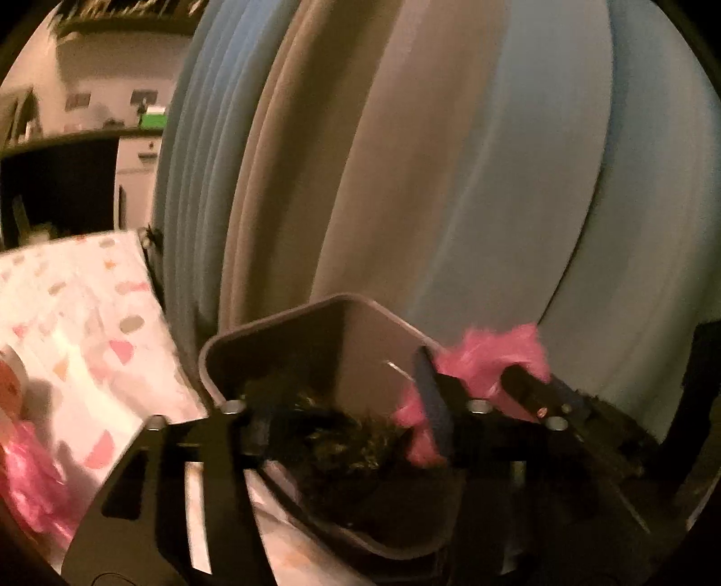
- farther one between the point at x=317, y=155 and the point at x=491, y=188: The point at x=317, y=155.
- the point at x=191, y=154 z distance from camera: 20.7 inches.
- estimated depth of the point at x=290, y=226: 13.8 inches.
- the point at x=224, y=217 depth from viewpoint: 16.0 inches.
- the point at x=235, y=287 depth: 14.5 inches.
